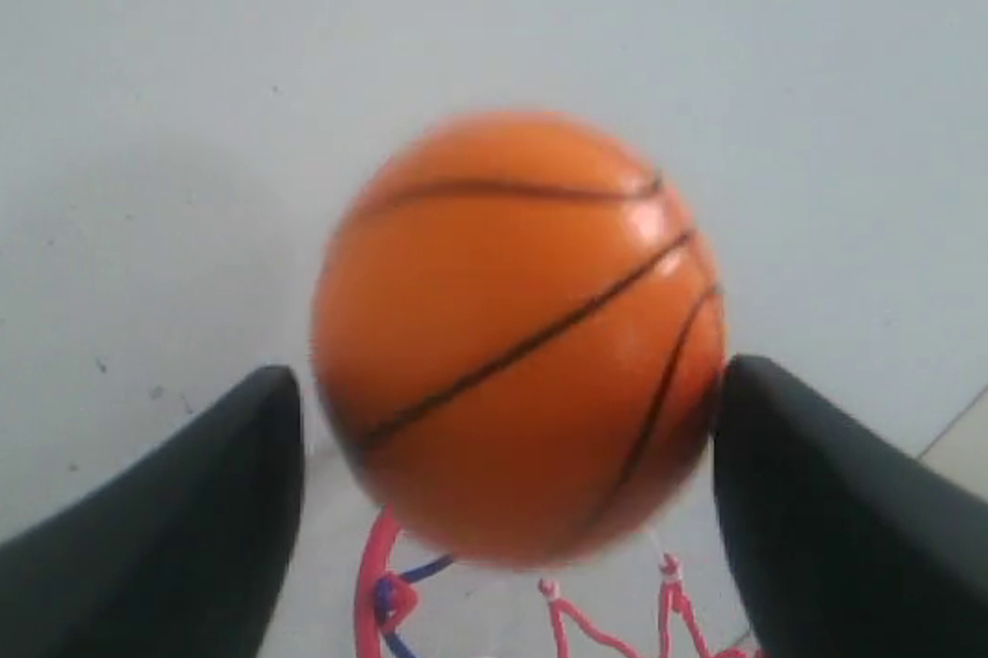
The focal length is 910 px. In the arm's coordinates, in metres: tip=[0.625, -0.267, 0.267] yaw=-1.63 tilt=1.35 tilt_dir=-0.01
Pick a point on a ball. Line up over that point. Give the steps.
Ball: at (519, 330)
Spot straight below the gripper: (521, 467)
Gap right in the image ~ 0.004 m
Gap up in the image ~ 0.005 m
Image right, in the arm's axes = (cos(yaw), sin(yaw)) = (cos(-1.63), sin(-1.63)) = (-0.059, -0.998)
Image up, in the arm's axes = (-sin(yaw), cos(yaw)) = (0.998, -0.059)
Move = gap right * image right + gap up * image up = 0.004 * (-0.059, -0.998) + 0.005 * (0.998, -0.059) = (0.005, -0.004) m
New position = tip + move = (0.625, -0.267) + (0.005, -0.004) = (0.630, -0.271) m
Distance to move = sqrt(0.005**2 + (-0.004)**2) = 0.006 m
Lined up to begin with (within 0.02 m)? 0.006 < 0.02, so yes
